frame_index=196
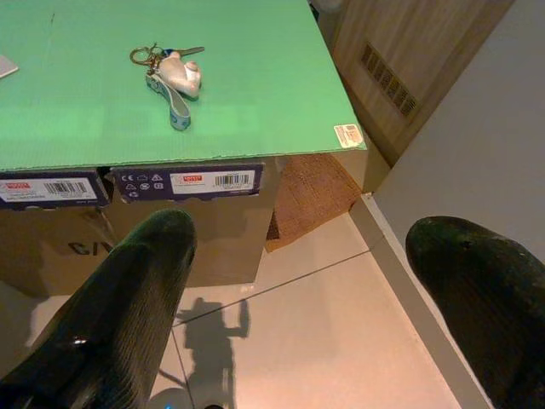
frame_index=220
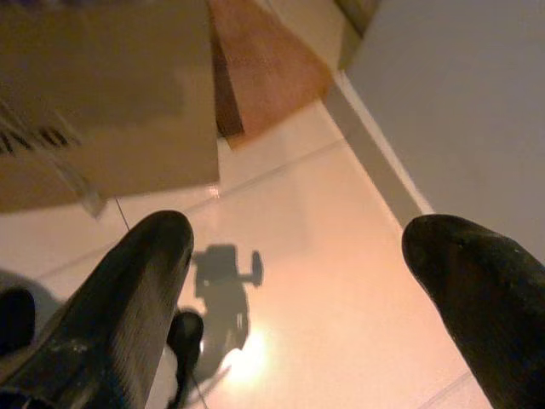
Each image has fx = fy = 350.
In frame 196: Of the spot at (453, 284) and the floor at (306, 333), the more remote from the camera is the floor at (306, 333).
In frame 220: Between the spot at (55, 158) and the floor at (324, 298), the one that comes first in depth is the spot at (55, 158).
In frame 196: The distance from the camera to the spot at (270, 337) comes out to 0.767 metres.
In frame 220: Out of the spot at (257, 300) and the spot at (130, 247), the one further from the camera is the spot at (257, 300).
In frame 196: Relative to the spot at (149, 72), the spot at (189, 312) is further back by 0.460 metres.
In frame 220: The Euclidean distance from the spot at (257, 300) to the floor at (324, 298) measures 0.128 metres.
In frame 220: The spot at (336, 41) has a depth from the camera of 0.839 metres.
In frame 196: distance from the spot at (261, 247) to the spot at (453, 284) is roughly 0.571 metres
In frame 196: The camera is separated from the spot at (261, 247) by 0.645 metres.
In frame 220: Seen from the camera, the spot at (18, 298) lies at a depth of 0.597 metres.
